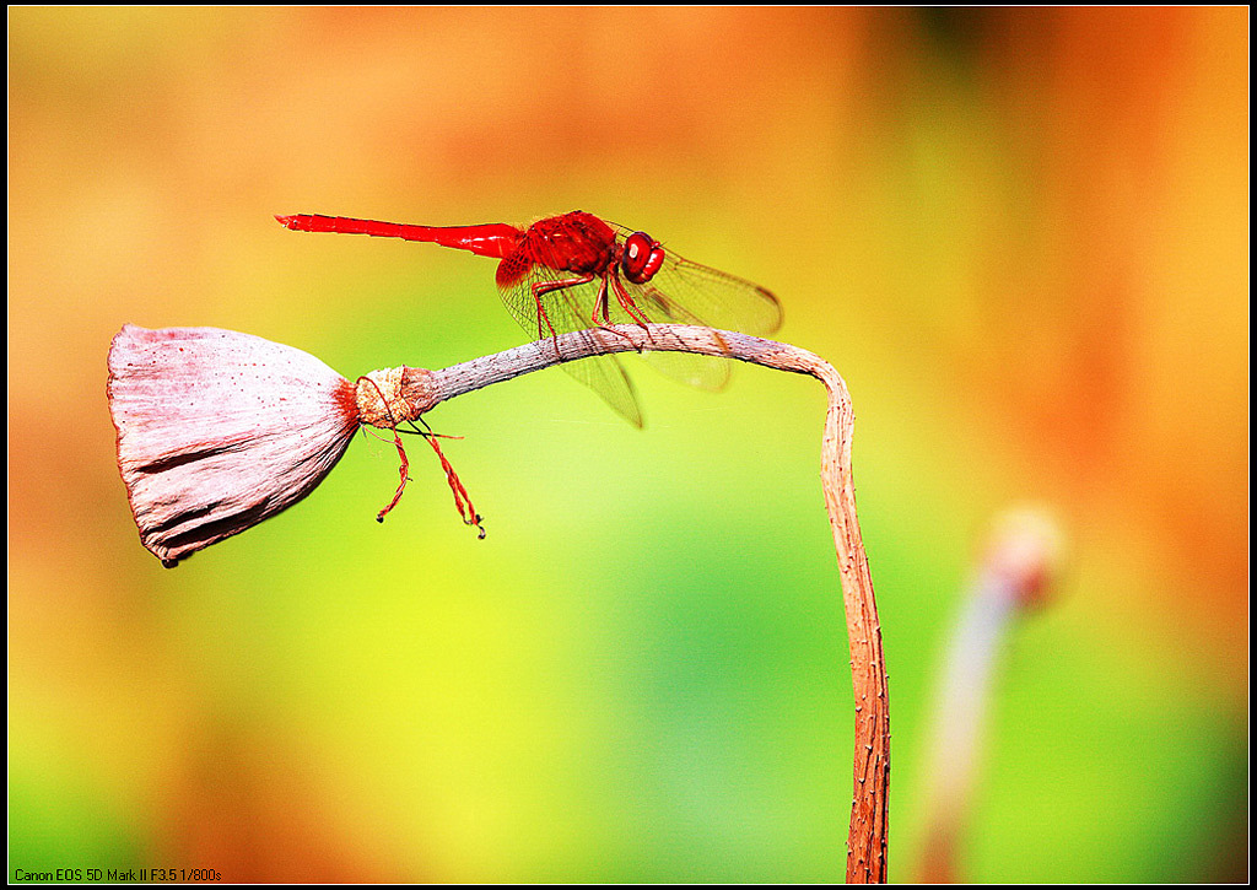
Using depth, how far is the red dragonfly located at (595, 290) from the pinkish dried pod located at (219, 430)?
(A) 21 millimetres
(B) 42 millimetres

B

What distance separates the red dragonfly from the camera?
(A) 94 millimetres
(B) 49 millimetres

A

Depth reading at the pinkish dried pod?
(A) 82 millimetres
(B) 147 millimetres
(C) 265 millimetres
(D) 476 millimetres

A

Please tell me the depth of the spot at pixel (802, 670) as seen from the camera.
(A) 34 millimetres
(B) 101 millimetres
(C) 59 millimetres

B

The spot at pixel (231, 436) is how far from the camera?
(A) 51 millimetres
(B) 82 millimetres

B

How far is it from the spot at pixel (802, 670) over to the spot at pixel (964, 719)?

21 millimetres.

